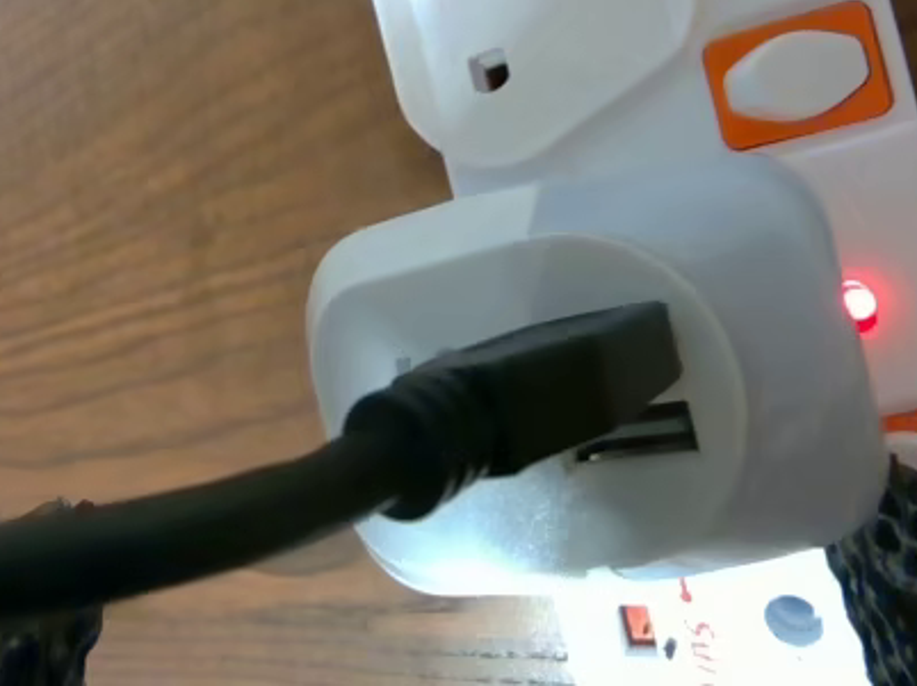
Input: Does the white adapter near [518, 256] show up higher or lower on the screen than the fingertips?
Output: higher
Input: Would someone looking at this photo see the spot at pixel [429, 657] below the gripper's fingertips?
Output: yes
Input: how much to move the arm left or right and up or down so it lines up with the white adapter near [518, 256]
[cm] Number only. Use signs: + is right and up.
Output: (+0.9, +4.0)
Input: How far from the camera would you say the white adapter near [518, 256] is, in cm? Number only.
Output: 7.9
